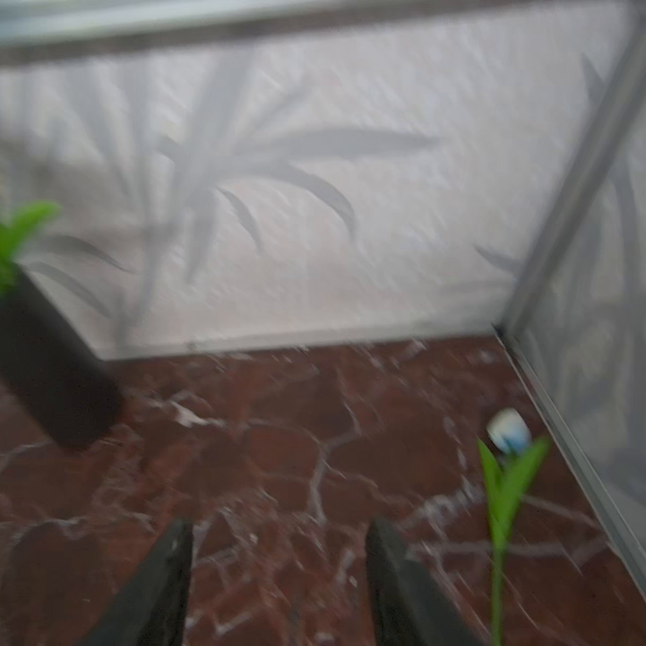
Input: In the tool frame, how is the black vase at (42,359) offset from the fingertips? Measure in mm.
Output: 236 millimetres left, 110 millimetres down, 261 millimetres forward
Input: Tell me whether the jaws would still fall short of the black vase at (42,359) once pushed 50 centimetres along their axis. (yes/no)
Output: no
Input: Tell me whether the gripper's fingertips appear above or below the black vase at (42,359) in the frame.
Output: below
